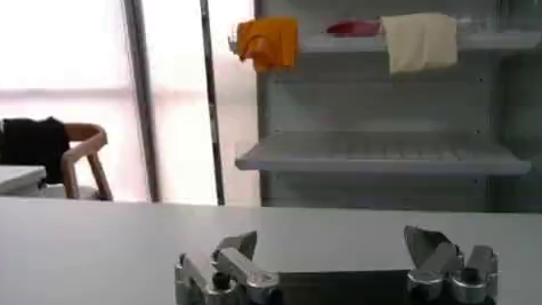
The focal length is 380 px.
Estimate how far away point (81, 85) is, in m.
1.934
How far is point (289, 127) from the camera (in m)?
1.550
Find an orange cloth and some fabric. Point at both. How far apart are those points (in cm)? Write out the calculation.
Orange cloth: pixel (267, 35), depth ≈ 110.0 cm
Fabric: pixel (419, 32), depth ≈ 105.3 cm
Gap in the image plane ≈ 43.1 cm
Depth gap = 110.0 - 105.3 = 4.7 cm
Straight-line distance = sqrt(gap in the image plane^2 + depth gap^2) = sqrt(43.1^2 + 4.7^2) = 43.4 cm
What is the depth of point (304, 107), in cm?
152.0
